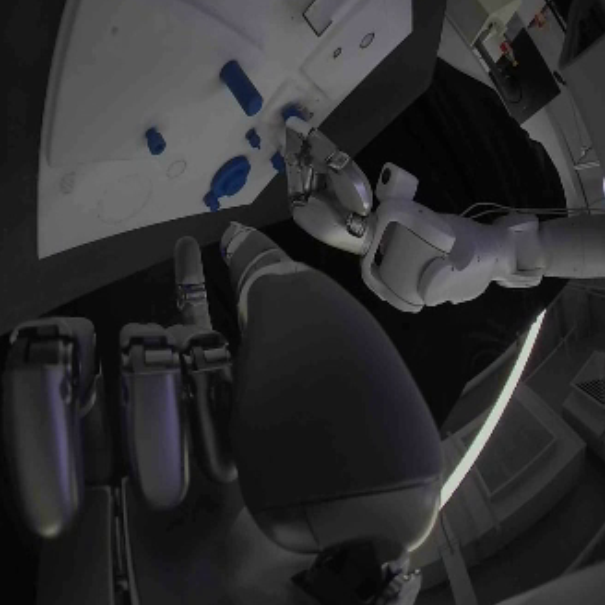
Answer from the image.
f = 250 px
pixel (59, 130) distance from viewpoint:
3.3 inches
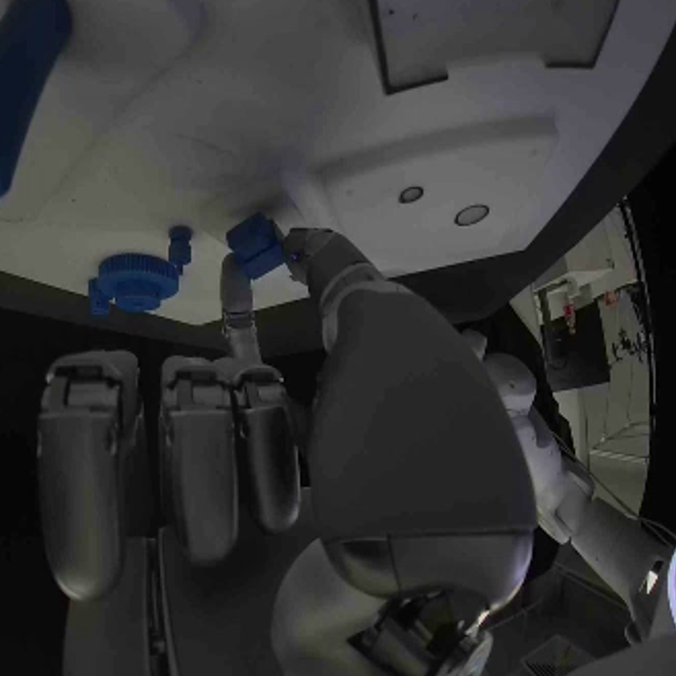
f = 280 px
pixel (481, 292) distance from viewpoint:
15.4 inches
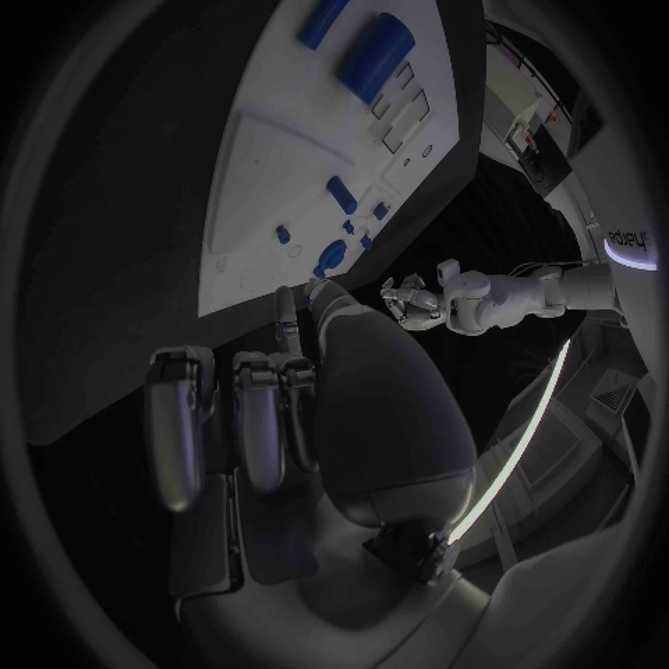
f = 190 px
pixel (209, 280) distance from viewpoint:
7.8 inches
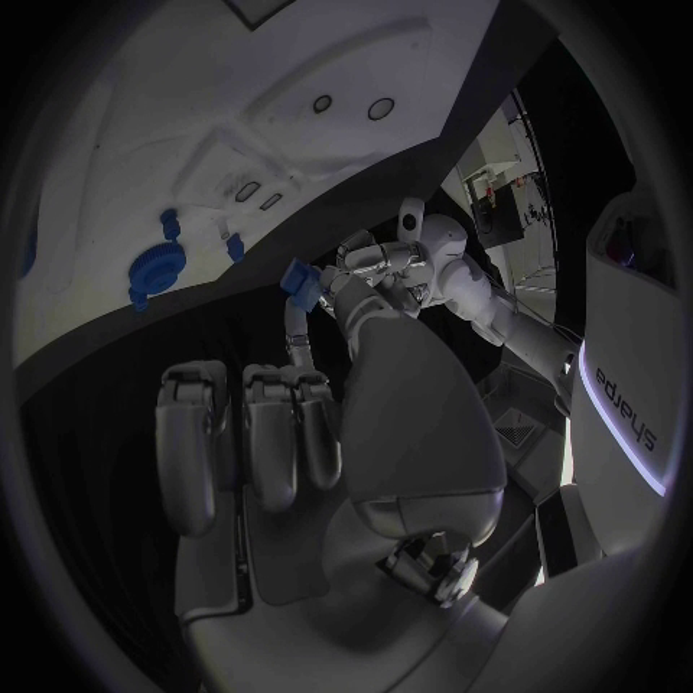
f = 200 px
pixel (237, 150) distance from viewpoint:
3.6 inches
